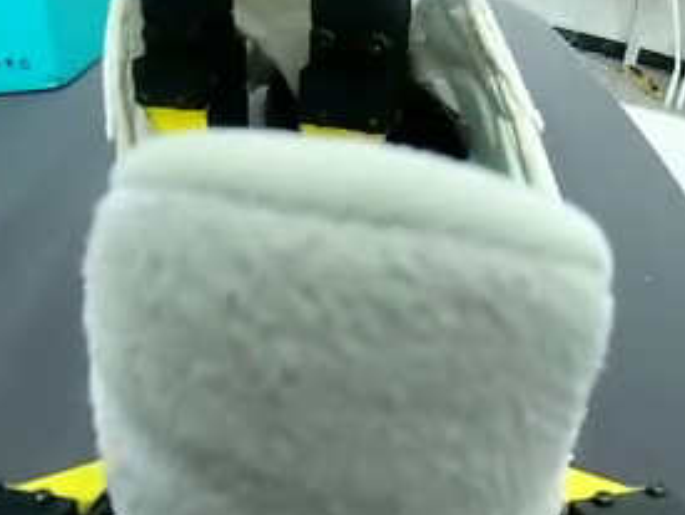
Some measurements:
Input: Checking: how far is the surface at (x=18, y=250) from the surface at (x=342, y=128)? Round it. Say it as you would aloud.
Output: six inches
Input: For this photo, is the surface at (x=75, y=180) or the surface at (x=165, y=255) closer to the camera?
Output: the surface at (x=165, y=255)
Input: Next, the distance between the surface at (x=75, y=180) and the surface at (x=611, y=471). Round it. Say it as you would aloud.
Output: ten inches
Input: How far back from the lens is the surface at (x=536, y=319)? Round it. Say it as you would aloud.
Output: two inches
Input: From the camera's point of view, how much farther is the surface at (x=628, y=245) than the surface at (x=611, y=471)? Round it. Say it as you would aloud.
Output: three inches
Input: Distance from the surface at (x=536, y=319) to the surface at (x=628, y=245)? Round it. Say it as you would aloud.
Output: eight inches
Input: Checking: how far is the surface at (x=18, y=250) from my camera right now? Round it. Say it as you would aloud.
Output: eight inches
